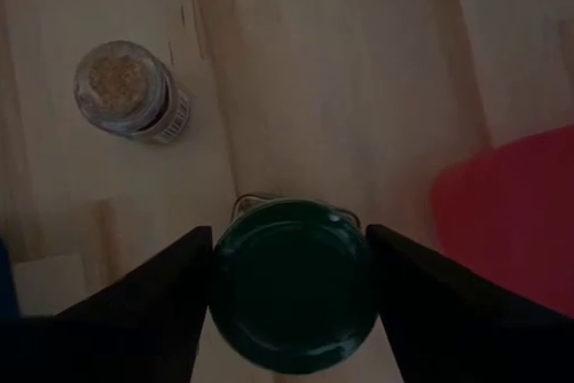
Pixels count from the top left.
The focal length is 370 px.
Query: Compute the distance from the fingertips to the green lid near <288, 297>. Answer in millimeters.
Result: 25 mm
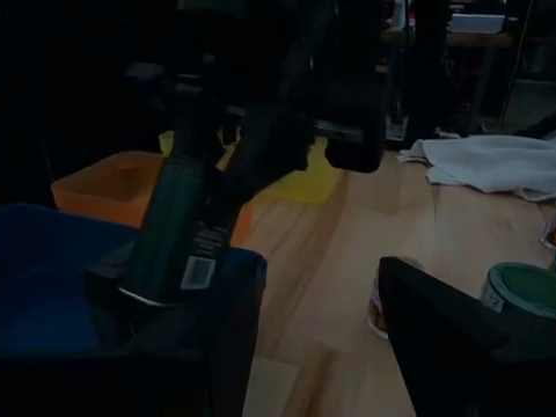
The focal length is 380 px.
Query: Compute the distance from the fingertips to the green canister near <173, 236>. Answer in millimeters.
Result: 121 mm
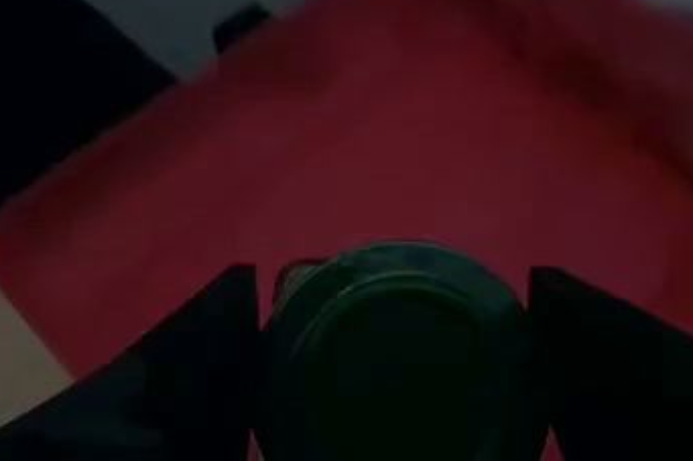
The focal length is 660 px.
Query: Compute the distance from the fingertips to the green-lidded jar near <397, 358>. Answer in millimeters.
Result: 18 mm
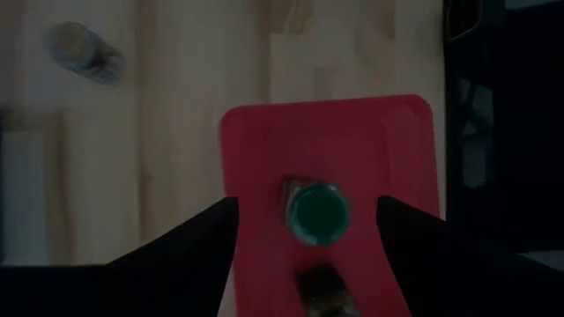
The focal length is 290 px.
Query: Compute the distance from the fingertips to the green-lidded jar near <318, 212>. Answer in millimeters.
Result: 103 mm
